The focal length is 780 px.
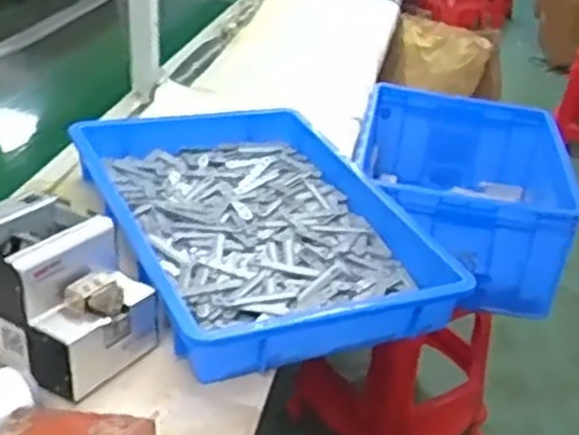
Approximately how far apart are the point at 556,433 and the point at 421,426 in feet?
1.235

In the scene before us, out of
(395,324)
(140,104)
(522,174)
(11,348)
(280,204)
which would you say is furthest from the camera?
(522,174)

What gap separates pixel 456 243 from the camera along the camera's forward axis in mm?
1345

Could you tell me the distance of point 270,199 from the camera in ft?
3.925

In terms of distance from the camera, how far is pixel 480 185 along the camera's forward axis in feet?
6.216

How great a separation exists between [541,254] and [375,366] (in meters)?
0.500

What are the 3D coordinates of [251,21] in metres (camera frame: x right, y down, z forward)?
(-0.098, -0.546, 2.250)

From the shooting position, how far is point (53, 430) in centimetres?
74.5

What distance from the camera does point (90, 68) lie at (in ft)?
8.614

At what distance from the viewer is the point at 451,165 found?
1863 mm

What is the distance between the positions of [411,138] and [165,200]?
2.670ft

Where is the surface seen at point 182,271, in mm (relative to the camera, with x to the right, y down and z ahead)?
(-131, 68, 1008)

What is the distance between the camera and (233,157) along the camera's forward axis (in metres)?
1.296

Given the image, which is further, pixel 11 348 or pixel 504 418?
pixel 504 418

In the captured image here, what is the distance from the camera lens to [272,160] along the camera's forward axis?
4.261 feet

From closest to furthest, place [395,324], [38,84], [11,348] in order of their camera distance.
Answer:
[11,348], [395,324], [38,84]

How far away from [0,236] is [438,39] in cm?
208.7

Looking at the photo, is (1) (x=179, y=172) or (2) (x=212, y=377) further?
(1) (x=179, y=172)

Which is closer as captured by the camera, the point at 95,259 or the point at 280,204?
the point at 95,259

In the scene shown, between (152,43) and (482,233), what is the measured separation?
0.730 metres

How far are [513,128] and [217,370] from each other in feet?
3.615

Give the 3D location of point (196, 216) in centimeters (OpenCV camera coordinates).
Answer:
(-12.7, -0.1, 113.0)

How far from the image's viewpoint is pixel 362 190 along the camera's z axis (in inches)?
46.90
